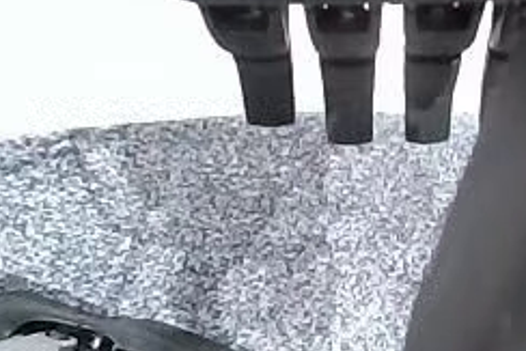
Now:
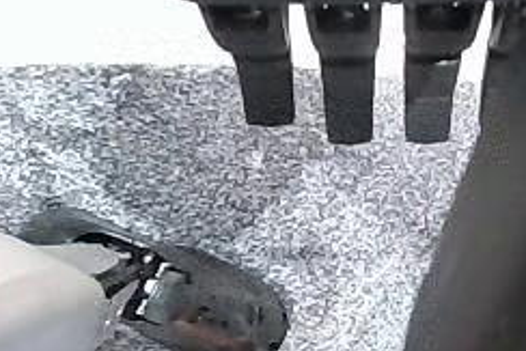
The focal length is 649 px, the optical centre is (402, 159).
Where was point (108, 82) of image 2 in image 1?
[47, 152]
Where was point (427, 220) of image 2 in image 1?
[406, 264]
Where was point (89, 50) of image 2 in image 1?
[22, 119]
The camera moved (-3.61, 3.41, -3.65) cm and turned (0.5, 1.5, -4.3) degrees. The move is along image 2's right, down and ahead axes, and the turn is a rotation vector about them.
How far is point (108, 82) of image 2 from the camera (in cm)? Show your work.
Same point in image 1: (47, 152)
Lens distortion: small
With the camera's turn undone = (47, 152) rotated by (-0.5, -1.5, 4.3) degrees = (26, 130)
Parallax in x = 26 - 108 = -82 px
Pixels from centre = 26 - 402 = -376 px
Depth = (focal length · move right - pixels from centre · move ahead) / parallax = (649 · (-3.61) - (-376) · (-3.65)) / (-82) = (-2342.89 - 1372.4) / (-82) = -3715.29 / (-82) = 45.3 cm
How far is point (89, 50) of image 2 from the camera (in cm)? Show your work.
Same point in image 1: (22, 119)
Lens distortion: small
With the camera's turn undone = (22, 119) rotated by (-0.5, -1.5, 4.3) degrees = (3, 95)
Parallax in x = 3 - 89 = -86 px
Pixels from centre = 3 - 402 = -399 px
Depth = (focal length · move right - pixels from centre · move ahead) / parallax = (649 · (-3.61) - (-399) · (-3.65)) / (-86) = (-2342.89 - 1456.35) / (-86) = -3799.24 / (-86) = 44.2 cm
